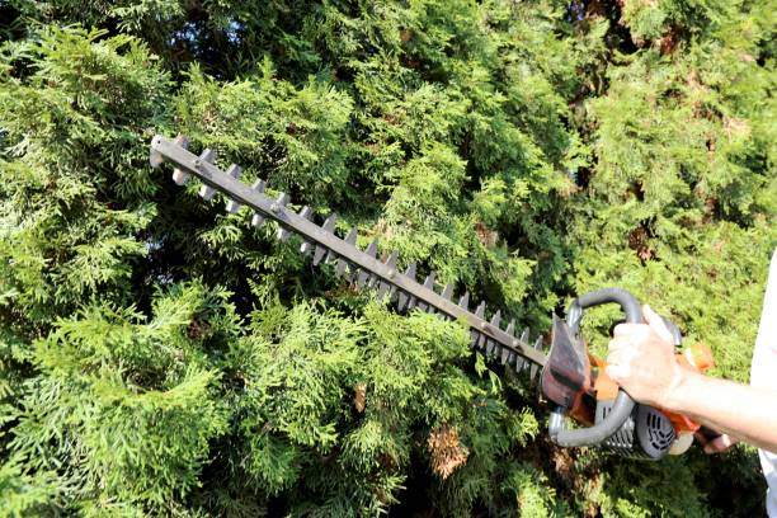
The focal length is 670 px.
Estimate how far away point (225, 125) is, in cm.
94.1
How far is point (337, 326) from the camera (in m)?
0.991
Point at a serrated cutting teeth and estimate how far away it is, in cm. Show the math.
Location: (351, 253)
Edges: (152, 142), (541, 363)
Size in pixels = sqrt((541 - 152)^2 + (363 - 142)^2) = 447 px
Physical size: about 62.7 cm
Depth = focal length * physical size / size in pixels = 670 * 62.7 / 447 = 94.0 cm
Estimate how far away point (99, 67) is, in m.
0.824
